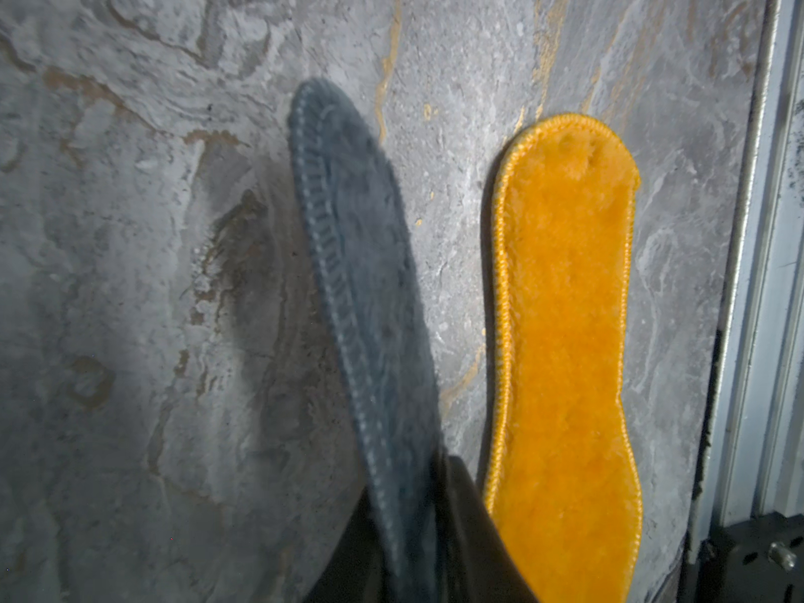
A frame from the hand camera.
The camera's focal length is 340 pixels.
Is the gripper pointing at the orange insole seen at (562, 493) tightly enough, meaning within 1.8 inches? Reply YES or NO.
NO
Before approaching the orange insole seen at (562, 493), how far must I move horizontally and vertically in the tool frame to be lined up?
right by 2.4 inches, then down by 2.1 inches
